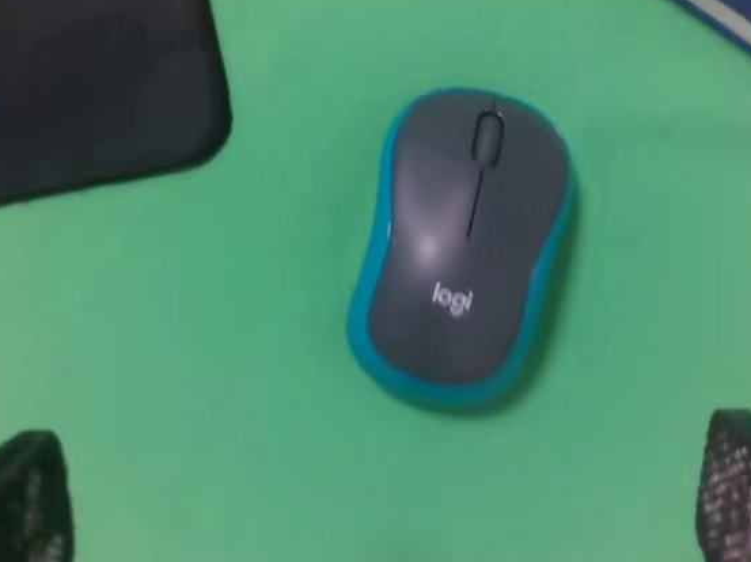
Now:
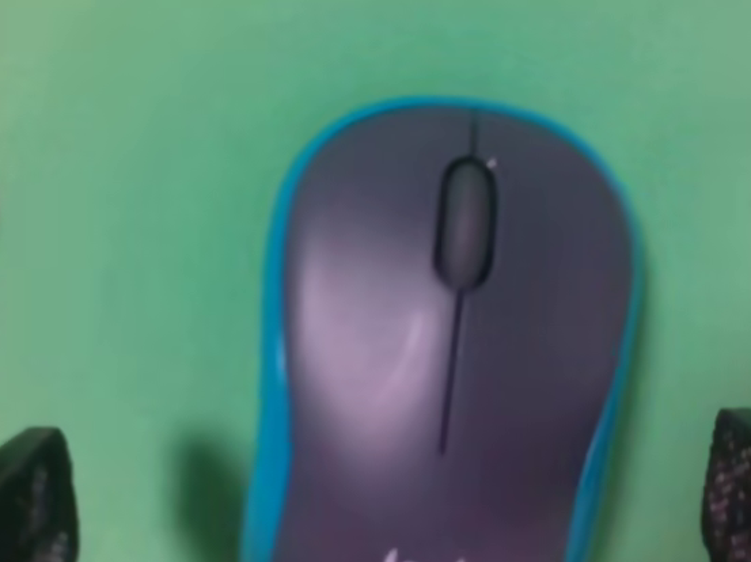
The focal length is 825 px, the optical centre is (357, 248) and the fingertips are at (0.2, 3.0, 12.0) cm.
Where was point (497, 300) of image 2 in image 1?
[501, 176]
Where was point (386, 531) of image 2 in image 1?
[434, 276]
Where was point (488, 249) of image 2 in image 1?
[498, 149]
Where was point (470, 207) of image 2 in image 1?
[491, 130]
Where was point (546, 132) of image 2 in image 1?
[529, 108]
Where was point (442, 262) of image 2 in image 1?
[475, 154]
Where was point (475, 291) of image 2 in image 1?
[490, 168]
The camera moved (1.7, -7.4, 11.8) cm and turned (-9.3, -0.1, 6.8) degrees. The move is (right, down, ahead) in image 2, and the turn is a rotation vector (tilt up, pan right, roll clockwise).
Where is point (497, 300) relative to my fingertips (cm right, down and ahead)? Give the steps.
In image 1: (501, 176)
Lens distortion: small
Corrected for the turn = (501, 176) rotated by (9.3, 0.1, -6.8) degrees = (489, 21)
Parallax in y = 21 − 300 = -279 px
Pixels from centre = 21 − 248 = -227 px
Depth = (focal length × move down − pixels from centre × move ahead) ÷ parallax = (825 × (-7.4) − (-227) × 11.8) ÷ (-279) = (-6105 − (-2678.6)) ÷ (-279) = -3426.4 ÷ (-279) = 12.3 cm
Right of the camera = (x − centre x) × depth ÷ focal length = (497 − 357) × 12.3 ÷ 825 = 2.1 cm
Down from the camera = (y − centre y) × depth ÷ focal length = (300 − 248) × 12.3 ÷ 825 = 0.8 cm
Offset = (right, down, depth) − fingertips = (2.1, 0.8, 12.3) − (0.2, 3.0, 12.0) = (1.9, -2.2, 0.3) cm
Between the fingers? no
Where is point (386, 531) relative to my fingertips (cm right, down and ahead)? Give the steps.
In image 1: (434, 276)
Lens distortion: small
Corrected for the turn = (434, 276) rotated by (9.3, 0.1, -6.8) degrees = (431, 132)
Parallax in y = 132 − 531 = -399 px
Pixels from centre = 132 − 248 = -116 px
Depth = (focal length × move down − pixels from centre × move ahead) ÷ parallax = (825 × (-7.4) − (-116) × 11.8) ÷ (-399) = (-6105 − (-1368.8)) ÷ (-399) = -4736.2 ÷ (-399) = 11.9 cm
Right of the camera = (x − centre x) × depth ÷ focal length = (386 − 357) × 11.9 ÷ 825 = 0.4 cm
Down from the camera = (y − centre y) × depth ÷ focal length = (531 − 248) × 11.9 ÷ 825 = 4.1 cm
Offset = (right, down, depth) − fingertips = (0.4, 4.1, 11.9) − (0.2, 3.0, 12.0) = (0.2, 1.1, -0.1) cm
Between the fingers? yes
